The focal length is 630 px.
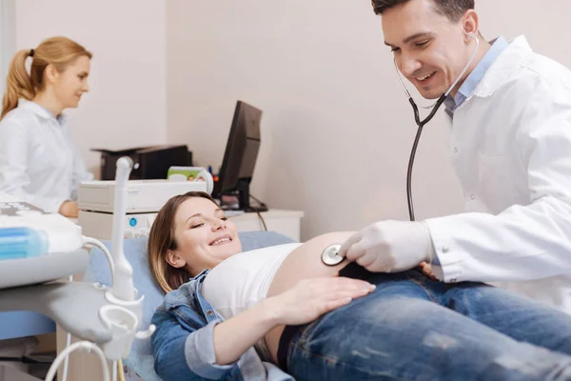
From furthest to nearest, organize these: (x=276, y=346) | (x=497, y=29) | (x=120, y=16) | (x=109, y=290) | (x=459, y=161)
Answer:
1. (x=120, y=16)
2. (x=497, y=29)
3. (x=459, y=161)
4. (x=276, y=346)
5. (x=109, y=290)

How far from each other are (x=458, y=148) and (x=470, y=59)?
0.65ft

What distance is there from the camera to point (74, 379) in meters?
1.61

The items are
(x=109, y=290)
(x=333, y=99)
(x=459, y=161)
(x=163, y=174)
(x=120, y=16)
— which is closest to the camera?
(x=109, y=290)

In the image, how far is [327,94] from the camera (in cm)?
255

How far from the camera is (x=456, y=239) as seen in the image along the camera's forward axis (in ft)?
3.54

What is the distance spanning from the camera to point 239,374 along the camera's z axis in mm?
1100

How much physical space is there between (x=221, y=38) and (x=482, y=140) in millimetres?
2170

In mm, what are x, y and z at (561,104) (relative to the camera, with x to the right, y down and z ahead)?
(521, -162, 1180)

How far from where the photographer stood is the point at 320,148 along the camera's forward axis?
261cm

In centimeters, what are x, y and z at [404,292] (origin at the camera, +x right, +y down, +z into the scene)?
(20, 17, 106)

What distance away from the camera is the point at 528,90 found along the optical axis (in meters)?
1.24

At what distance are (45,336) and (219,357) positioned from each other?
1.87 meters

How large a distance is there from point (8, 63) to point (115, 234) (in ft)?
9.62

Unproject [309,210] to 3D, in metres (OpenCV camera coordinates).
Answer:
(0.10, 0.09, 2.68)

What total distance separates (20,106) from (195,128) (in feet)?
3.40

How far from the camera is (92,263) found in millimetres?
1534

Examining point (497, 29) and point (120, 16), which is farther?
point (120, 16)

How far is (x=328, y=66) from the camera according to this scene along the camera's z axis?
254 centimetres

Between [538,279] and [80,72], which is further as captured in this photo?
[80,72]

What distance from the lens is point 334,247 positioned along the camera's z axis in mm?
1193

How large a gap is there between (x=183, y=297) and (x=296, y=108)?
1563mm

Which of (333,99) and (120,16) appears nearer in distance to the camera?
(333,99)
